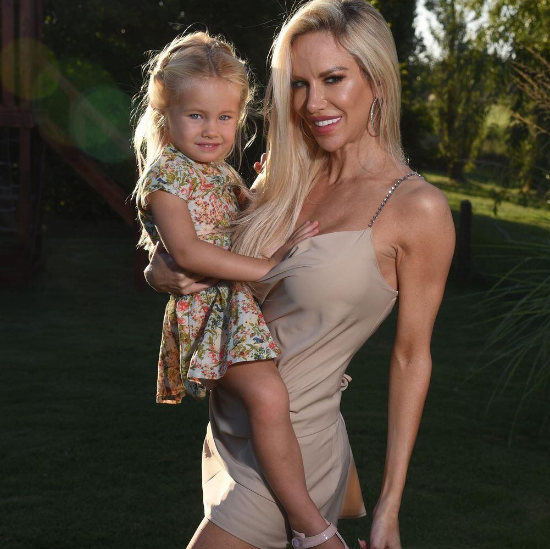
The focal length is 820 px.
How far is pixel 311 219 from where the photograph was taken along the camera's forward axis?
2.20 m

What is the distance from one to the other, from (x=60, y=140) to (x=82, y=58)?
525cm

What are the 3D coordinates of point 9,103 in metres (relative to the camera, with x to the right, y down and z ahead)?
(-3.04, -1.95, 9.37)

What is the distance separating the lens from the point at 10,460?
496cm

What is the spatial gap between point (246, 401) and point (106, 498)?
285 cm

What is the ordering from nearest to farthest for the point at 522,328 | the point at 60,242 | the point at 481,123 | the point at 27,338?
1. the point at 522,328
2. the point at 27,338
3. the point at 60,242
4. the point at 481,123

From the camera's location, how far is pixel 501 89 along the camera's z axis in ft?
36.3

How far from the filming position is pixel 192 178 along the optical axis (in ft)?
7.27

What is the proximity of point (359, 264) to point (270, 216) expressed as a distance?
1.09ft

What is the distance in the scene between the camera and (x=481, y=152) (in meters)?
24.7

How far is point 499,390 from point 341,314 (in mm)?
5015

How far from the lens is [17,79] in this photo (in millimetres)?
9360

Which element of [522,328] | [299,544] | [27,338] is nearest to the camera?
[299,544]

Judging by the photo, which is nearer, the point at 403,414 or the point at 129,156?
the point at 403,414

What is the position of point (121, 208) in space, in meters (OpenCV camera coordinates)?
(-1.73, -0.75, 9.26)

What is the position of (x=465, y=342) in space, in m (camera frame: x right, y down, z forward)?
(1.88, 0.67, 8.06)

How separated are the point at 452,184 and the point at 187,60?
22.5m

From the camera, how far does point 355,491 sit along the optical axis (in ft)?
7.37

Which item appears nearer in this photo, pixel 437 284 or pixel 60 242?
pixel 437 284

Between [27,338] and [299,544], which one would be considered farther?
[27,338]

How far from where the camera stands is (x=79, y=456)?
5056mm

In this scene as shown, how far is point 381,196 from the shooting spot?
6.85 ft

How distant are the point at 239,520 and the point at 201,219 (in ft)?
2.60
